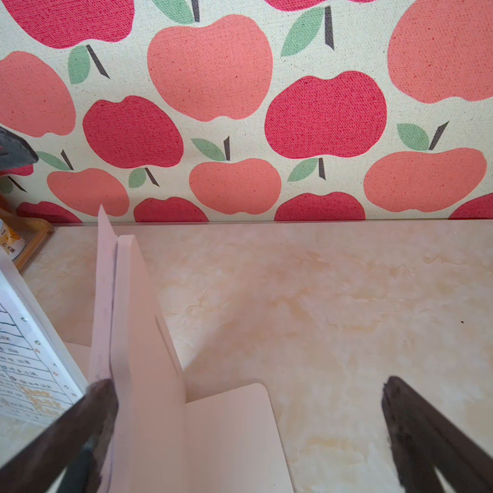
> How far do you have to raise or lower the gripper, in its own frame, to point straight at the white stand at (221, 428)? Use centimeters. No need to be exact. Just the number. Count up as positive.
-29
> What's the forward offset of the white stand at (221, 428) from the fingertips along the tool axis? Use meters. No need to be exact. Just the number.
0.16
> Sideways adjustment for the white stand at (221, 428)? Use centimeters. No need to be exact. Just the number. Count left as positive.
+4
